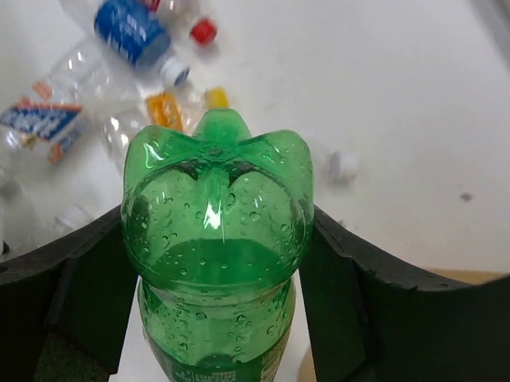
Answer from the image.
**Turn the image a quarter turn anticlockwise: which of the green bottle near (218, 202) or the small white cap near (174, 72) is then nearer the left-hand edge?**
The small white cap.

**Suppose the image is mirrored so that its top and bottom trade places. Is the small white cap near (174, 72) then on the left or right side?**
Left.

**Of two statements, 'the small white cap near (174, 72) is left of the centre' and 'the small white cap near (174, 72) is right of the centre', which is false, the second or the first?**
The second.

